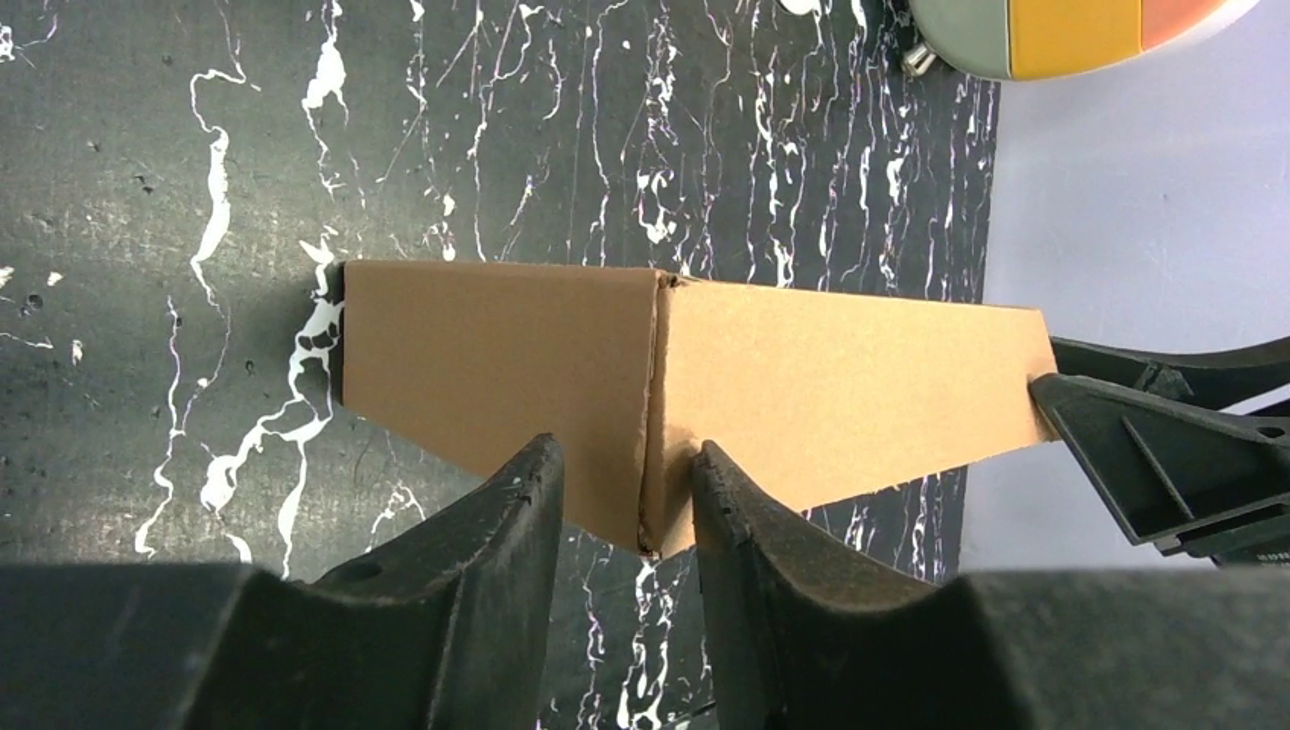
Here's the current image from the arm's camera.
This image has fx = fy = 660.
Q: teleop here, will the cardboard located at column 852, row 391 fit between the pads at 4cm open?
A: no
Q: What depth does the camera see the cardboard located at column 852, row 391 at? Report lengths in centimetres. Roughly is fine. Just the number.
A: 19
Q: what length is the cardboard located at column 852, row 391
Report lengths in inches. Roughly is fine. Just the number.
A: 11
